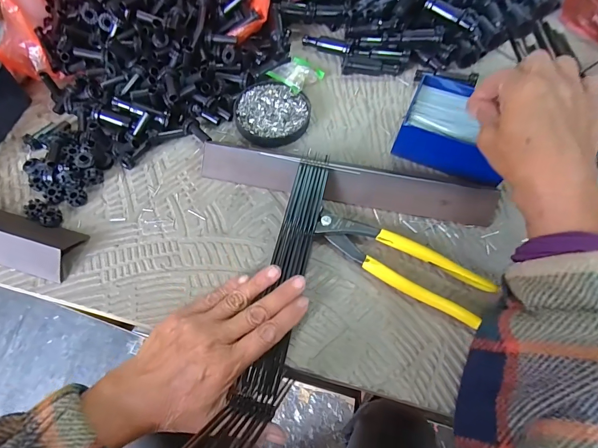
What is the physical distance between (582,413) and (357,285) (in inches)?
6.21

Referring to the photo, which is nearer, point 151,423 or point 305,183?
point 151,423

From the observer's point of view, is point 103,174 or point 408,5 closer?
point 103,174

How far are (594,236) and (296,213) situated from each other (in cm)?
20.5

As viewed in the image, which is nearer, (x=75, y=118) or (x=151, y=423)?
(x=151, y=423)

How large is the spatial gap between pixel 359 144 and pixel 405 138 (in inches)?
1.98

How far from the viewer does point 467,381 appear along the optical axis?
0.873ft

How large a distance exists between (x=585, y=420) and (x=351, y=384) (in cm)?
13.7

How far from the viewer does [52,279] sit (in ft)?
0.97

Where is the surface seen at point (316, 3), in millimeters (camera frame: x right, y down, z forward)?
(21, -287, 454)

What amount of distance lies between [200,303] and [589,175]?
0.29 metres

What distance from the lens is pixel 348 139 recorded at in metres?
0.39

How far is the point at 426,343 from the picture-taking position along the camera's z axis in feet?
0.96

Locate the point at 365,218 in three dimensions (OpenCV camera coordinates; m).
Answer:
(0.063, -0.005, 0.343)

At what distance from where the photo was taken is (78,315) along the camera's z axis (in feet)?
3.53

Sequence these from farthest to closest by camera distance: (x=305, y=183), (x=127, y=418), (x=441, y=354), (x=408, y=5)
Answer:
(x=408, y=5) → (x=305, y=183) → (x=441, y=354) → (x=127, y=418)

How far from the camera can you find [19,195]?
13.33 inches

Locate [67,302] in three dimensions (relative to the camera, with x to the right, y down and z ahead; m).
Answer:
(-0.209, 0.071, 0.294)

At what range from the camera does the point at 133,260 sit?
0.31m

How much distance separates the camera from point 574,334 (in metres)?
0.22

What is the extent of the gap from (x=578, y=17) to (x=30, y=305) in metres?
1.51

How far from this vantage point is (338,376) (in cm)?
27.5

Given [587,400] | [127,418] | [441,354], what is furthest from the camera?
[441,354]
